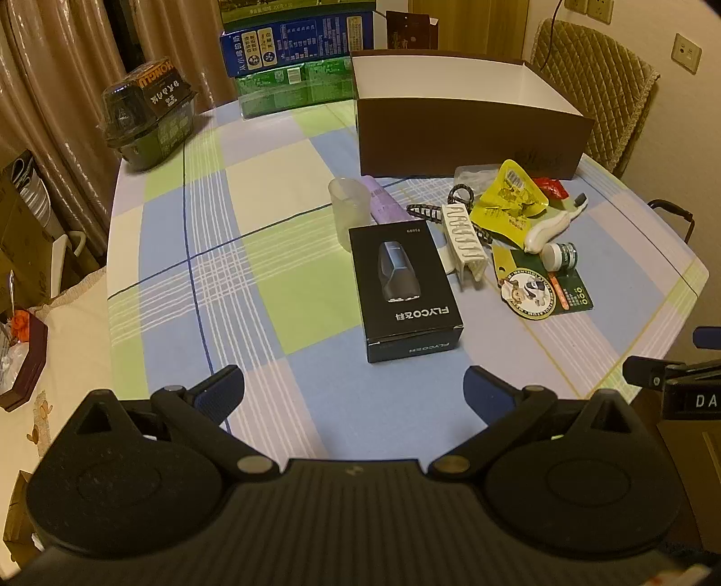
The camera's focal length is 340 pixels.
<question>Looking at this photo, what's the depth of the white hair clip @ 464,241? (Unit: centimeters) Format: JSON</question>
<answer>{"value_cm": 31.5}</answer>
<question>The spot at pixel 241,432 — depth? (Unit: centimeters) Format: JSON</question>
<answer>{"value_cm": 25.8}</answer>
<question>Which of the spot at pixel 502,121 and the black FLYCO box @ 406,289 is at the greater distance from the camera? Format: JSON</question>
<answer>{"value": "spot at pixel 502,121"}</answer>
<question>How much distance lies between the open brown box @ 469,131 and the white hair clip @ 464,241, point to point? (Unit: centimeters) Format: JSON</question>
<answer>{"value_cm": 17.4}</answer>
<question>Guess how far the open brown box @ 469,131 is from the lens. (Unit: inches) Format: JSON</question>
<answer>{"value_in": 15.0}</answer>
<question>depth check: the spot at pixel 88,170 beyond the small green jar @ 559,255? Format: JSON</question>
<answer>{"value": true}</answer>
